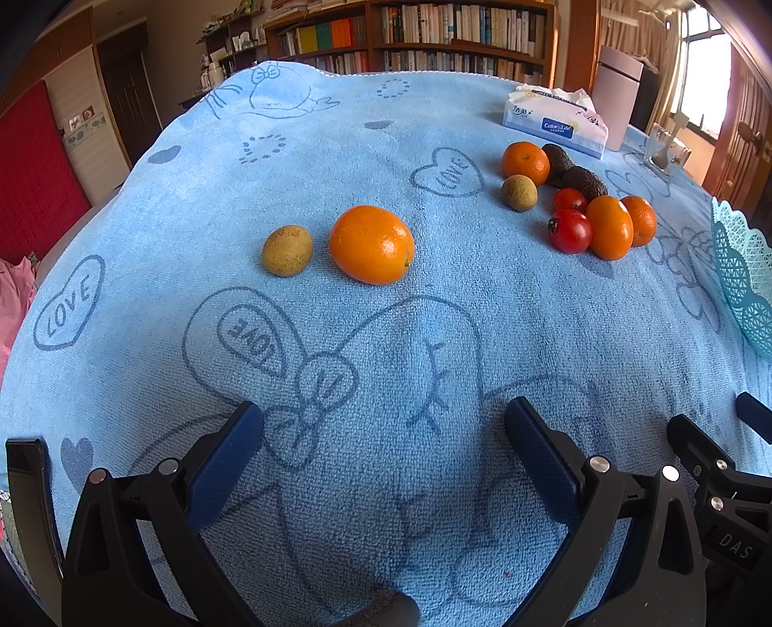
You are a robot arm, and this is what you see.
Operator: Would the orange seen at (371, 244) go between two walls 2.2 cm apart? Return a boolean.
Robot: False
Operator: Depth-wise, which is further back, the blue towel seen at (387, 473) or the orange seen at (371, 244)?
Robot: The orange.
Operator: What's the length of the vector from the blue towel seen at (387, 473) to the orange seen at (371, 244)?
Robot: ~3.6 in.
